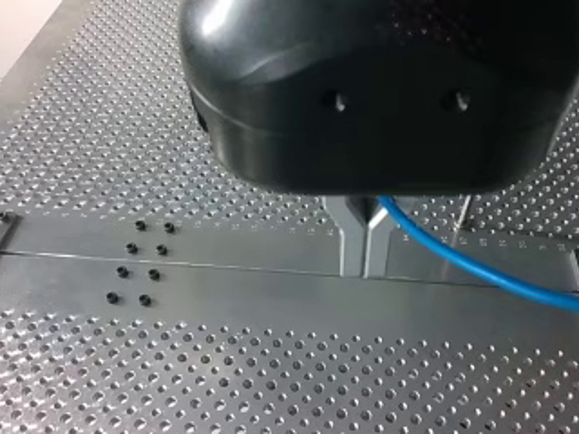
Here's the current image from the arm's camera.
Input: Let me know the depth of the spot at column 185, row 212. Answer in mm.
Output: 598
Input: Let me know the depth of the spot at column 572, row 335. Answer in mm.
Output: 484
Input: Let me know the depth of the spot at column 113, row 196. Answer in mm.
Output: 618
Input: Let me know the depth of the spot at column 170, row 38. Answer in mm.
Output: 834
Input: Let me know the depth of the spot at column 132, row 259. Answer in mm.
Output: 556
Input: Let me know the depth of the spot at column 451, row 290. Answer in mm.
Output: 521
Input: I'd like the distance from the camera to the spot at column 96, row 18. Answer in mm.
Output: 871
